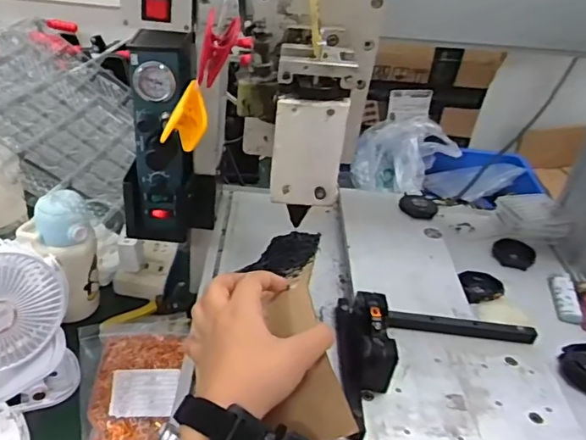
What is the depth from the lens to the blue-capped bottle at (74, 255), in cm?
70.5
